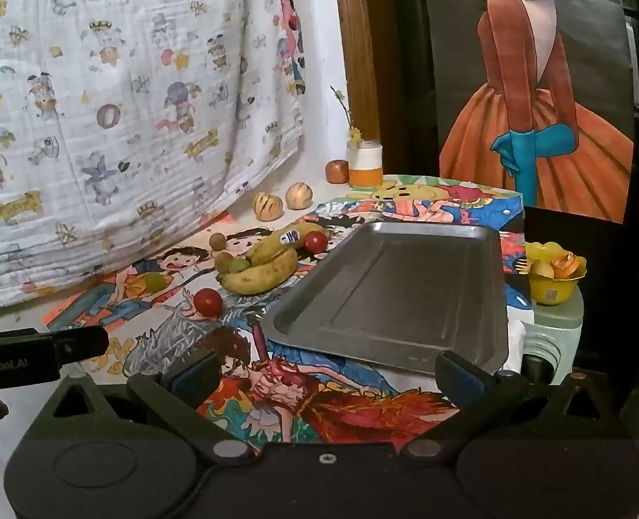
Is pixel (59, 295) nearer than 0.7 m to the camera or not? Yes.
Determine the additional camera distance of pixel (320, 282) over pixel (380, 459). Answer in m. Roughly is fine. 0.30 m.
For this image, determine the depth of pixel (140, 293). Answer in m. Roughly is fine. 0.38 m.
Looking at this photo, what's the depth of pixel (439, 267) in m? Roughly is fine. 0.37 m.
